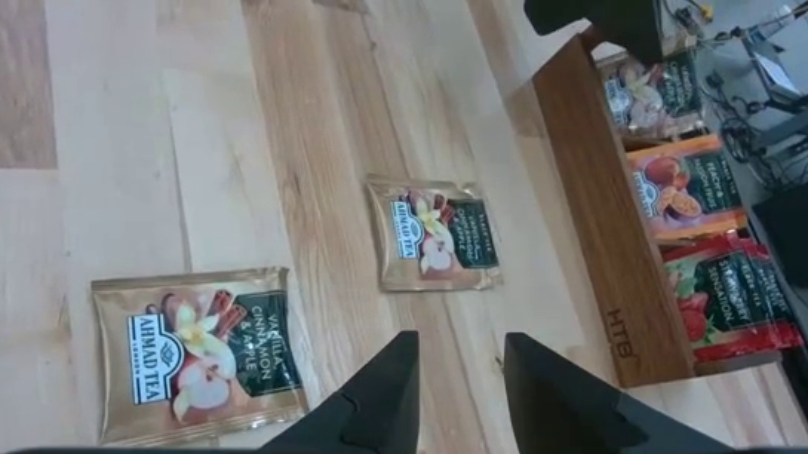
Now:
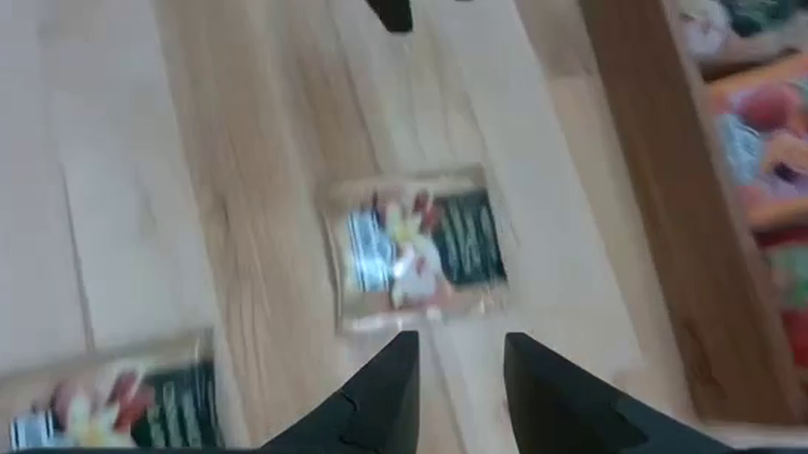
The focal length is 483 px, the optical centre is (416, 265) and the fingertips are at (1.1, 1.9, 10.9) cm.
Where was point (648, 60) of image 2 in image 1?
[588, 132]
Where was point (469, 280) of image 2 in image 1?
[473, 263]
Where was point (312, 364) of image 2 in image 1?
[360, 310]
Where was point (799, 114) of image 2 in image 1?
[680, 177]
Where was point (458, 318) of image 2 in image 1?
[465, 289]
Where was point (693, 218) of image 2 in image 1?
[617, 238]
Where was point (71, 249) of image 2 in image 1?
[176, 187]
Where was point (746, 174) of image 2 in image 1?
[650, 211]
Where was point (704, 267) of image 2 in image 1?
[626, 272]
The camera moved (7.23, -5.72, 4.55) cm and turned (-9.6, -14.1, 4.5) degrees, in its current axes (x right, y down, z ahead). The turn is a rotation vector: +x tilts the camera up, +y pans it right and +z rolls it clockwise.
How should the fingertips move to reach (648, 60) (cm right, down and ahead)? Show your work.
Match in image 1: (588, 132)
Lens distortion: small
Without the rotation = (588, 132) rotated by (9.6, 14.1, -4.5) degrees = (740, -8)
Parallax in x = 740 - 648 = 92 px
Pixels from centre = 740 - 416 = 324 px
Depth = (focal length * move right - pixels from centre * move ahead) / parallax = (483 * 7.23 - 324 * 4.55) / 92 = (3492.09 - 1474.2) / 92 = 2017.89 / 92 = 21.9 cm
Right of the camera ≈ 10.7 cm
Down from the camera ≈ -9.5 cm
Offset = (right, down, depth) - fingertips = (10.7, -9.5, 21.9) - (1.1, 1.9, 10.9) = (9.6, -11.4, 11.0) cm
Between the fingers? no
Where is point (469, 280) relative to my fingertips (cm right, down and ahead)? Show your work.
Match in image 1: (473, 263)
Lens distortion: small
Without the rotation = (473, 263) rotated by (9.6, 14.1, -4.5) degrees = (598, 168)
Parallax in x = 598 - 469 = 129 px
Pixels from centre = 598 - 416 = 182 px
Depth = (focal length * move right - pixels from centre * move ahead) / parallax = (483 * 7.23 - 182 * 4.55) / 129 = (3492.09 - 828.1) / 129 = 2663.99 / 129 = 20.7 cm
Right of the camera = (x - centre x) * depth / focal length = (469 - 416) * 20.7 / 483 = 2.3 cm
Down from the camera = (y - centre y) * depth / focal length = (280 - 265) * 20.7 / 483 = 0.6 cm
Offset = (right, down, depth) - fingertips = (2.3, 0.6, 20.7) - (1.1, 1.9, 10.9) = (1.2, -1.3, 9.8) cm
Between the fingers? no
